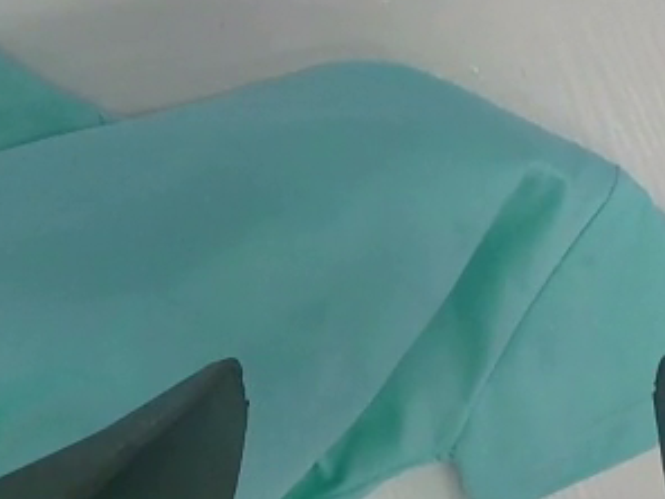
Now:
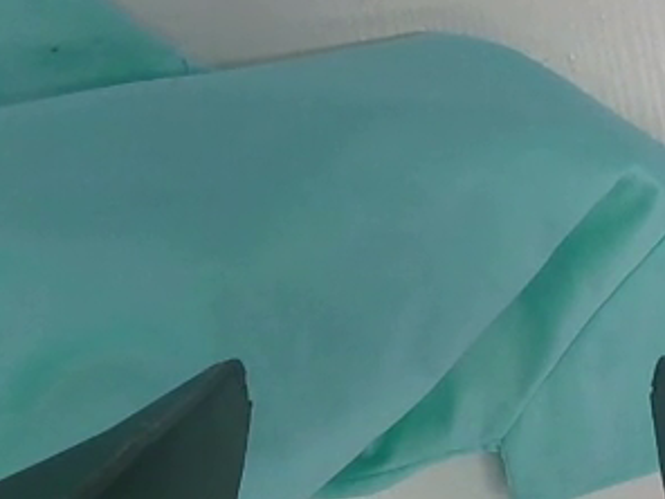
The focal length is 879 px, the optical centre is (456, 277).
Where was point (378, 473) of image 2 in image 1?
[337, 494]
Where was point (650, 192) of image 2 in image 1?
[558, 186]
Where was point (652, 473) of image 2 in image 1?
[611, 468]
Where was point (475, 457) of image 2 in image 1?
[430, 468]
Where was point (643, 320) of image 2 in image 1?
[579, 314]
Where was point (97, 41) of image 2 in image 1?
[15, 106]
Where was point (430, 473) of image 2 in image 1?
[390, 490]
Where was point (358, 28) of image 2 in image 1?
[264, 66]
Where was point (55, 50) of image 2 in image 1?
out of view
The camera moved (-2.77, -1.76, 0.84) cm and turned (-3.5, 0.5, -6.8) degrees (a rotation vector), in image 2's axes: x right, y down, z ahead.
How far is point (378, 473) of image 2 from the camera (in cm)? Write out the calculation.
Same point in image 1: (337, 494)
Lens distortion: small
Without the rotation = (337, 494) rotated by (3.5, -0.5, 6.8) degrees = (309, 422)
Disparity in x = 309 - 378 = -69 px
Pixels from centre = 309 - 456 = -147 px
Depth = (focal length · move right - pixels from centre · move ahead) / disparity = (879 · (-2.77) - (-147) · 0.84) / (-69) = (-2434.83 - (-123.48)) / (-69) = -2311.35 / (-69) = 33.5 cm
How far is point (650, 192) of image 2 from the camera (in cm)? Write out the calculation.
Same point in image 1: (558, 186)
Lens distortion: small
Without the rotation = (558, 186) rotated by (3.5, -0.5, 6.8) degrees = (564, 144)
Disparity in x = 564 - 650 = -86 px
Pixels from centre = 564 - 456 = 108 px
Depth = (focal length · move right - pixels from centre · move ahead) / disparity = (879 · (-2.77) - 108 · 0.84) / (-86) = (-2434.83 - 90.72) / (-86) = -2525.55 / (-86) = 29.4 cm
